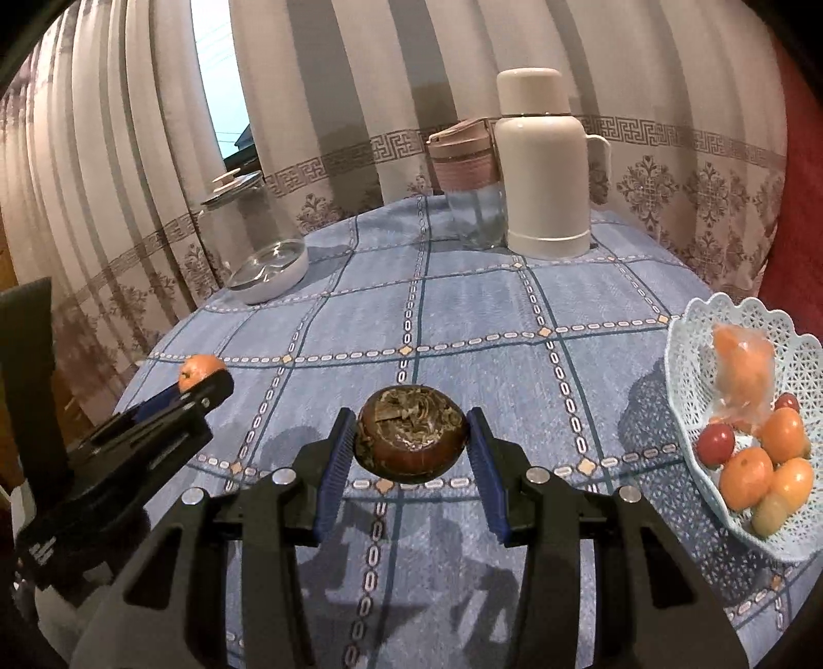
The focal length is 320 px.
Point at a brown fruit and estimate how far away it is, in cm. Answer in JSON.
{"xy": [411, 433], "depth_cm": 10.8}
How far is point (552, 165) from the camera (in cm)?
29.9
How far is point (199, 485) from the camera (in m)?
0.204
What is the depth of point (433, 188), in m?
0.533
